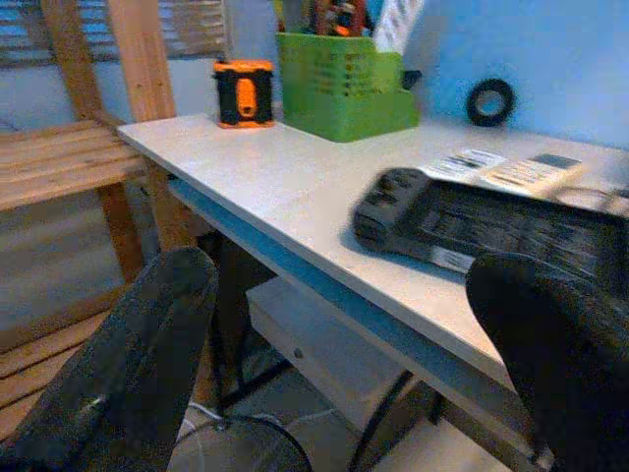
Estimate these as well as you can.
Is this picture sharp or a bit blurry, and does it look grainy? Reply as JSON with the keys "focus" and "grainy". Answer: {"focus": "a bit blurry", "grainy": true}
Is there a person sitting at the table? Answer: No, nobody can be seen at the table.
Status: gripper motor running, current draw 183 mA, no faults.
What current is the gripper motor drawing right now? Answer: The gripper motor is drawing 183 mA.
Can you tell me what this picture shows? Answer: It shows a white table holding a black handheld device, a green plastic basket full of items and an orange and black object, with wooden shelving to the left and two dark gripper fingers in the foreground.
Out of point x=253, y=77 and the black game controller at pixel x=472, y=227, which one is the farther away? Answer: Point x=253, y=77.
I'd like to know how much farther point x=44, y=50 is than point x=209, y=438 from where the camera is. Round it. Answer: 14 cm.
